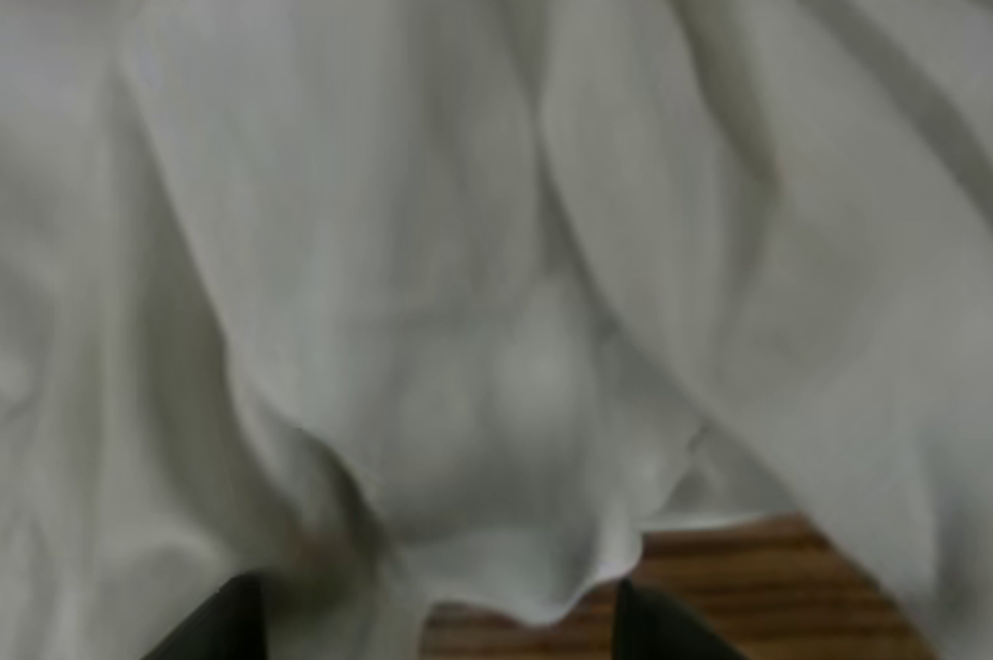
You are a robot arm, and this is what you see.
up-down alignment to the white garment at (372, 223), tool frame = up: 3.8 cm
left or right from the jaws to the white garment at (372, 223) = left
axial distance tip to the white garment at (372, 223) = 2.9 cm
